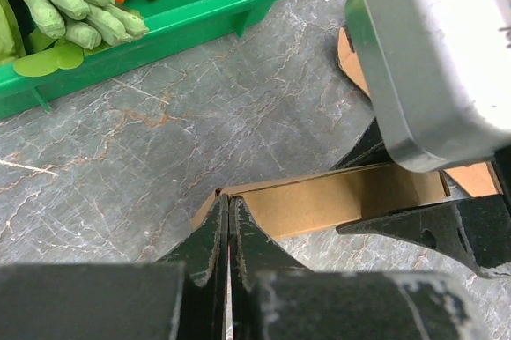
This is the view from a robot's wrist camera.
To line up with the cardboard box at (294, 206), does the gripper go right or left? right
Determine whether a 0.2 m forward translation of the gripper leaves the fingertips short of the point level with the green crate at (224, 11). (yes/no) no
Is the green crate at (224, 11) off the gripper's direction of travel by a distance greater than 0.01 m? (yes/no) yes
